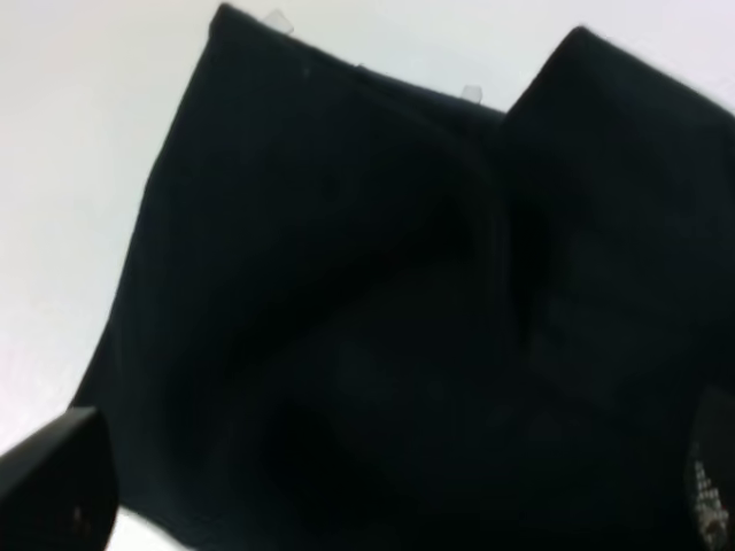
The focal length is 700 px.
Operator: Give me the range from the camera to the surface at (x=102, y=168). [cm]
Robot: 27.0
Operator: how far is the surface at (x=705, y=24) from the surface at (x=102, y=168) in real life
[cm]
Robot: 23.5
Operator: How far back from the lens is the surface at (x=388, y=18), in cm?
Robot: 28.0
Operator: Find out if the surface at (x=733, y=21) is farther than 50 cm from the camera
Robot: No.
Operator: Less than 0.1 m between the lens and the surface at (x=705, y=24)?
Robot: No.
